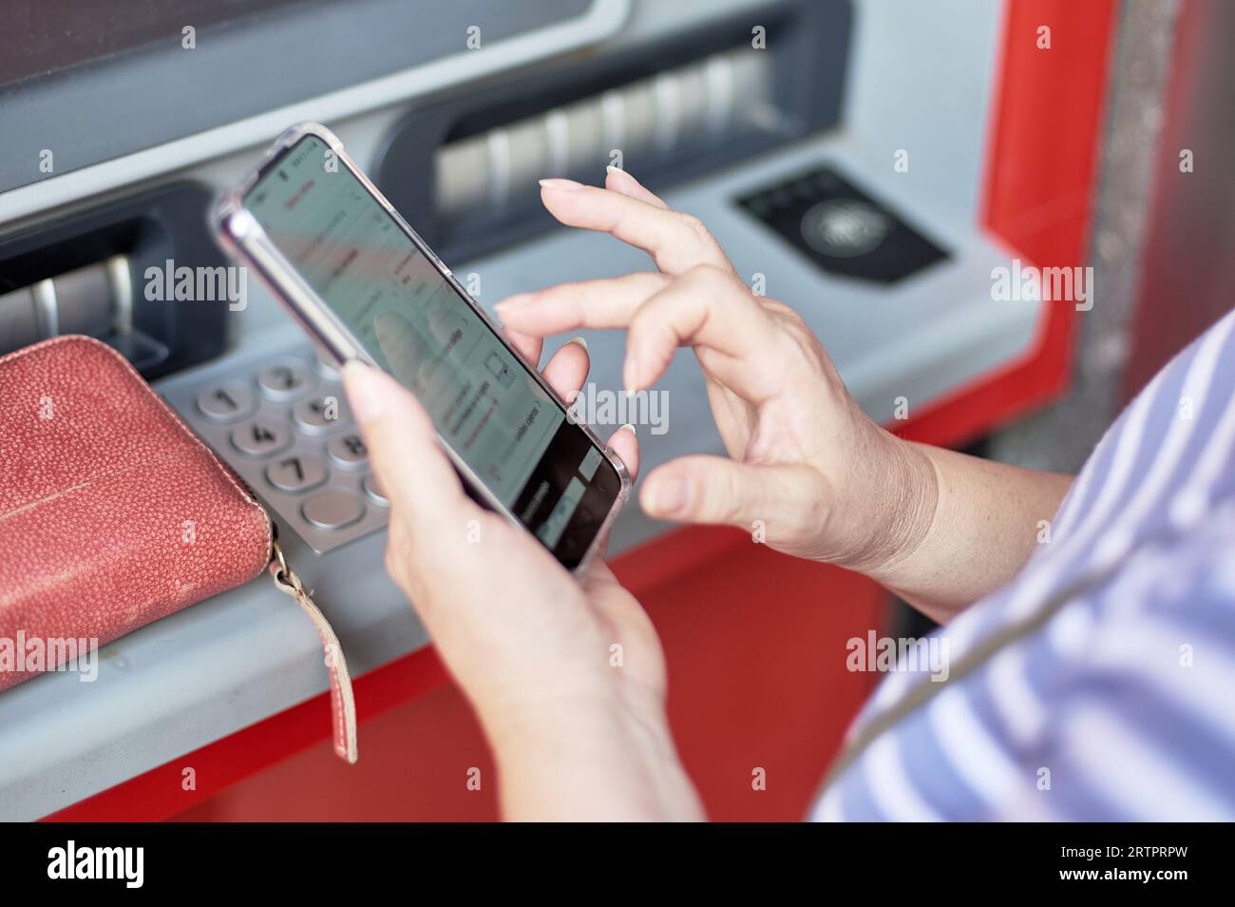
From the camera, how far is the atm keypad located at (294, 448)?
Looks like 75.8 centimetres.

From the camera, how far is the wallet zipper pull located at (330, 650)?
Looks like 67.6 centimetres.

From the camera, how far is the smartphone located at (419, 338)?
Looks like 63.5 centimetres.

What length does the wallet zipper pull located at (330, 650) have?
I'd guess 7.7 centimetres.

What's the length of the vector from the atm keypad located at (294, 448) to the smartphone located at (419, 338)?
14.0 centimetres or so.

